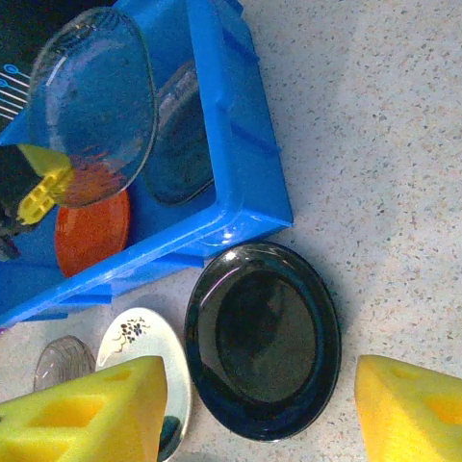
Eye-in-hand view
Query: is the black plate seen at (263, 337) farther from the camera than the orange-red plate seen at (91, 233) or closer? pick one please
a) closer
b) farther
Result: a
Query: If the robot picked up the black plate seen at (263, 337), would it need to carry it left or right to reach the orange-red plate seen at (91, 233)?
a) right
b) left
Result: b
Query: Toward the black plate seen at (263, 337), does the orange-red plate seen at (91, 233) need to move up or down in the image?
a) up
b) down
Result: b
